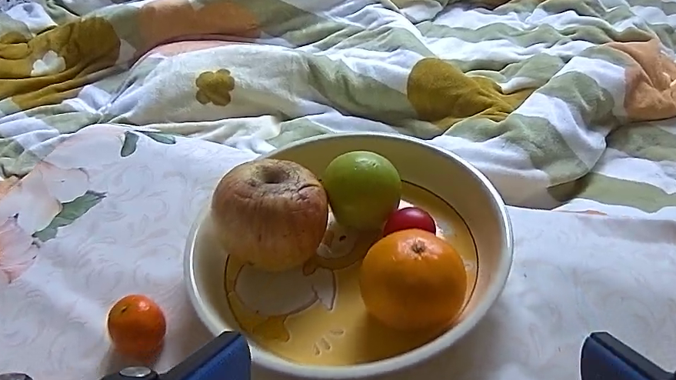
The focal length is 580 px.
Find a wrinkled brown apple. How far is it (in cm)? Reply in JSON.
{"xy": [270, 212], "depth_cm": 30.8}
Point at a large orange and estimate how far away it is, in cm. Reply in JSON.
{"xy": [414, 279], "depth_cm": 29.1}
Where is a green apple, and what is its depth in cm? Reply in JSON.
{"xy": [364, 188], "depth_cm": 34.5}
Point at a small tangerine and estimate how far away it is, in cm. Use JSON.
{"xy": [137, 323], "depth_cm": 29.6}
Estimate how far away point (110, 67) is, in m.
0.944
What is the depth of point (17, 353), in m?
0.304
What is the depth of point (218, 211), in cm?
31.7
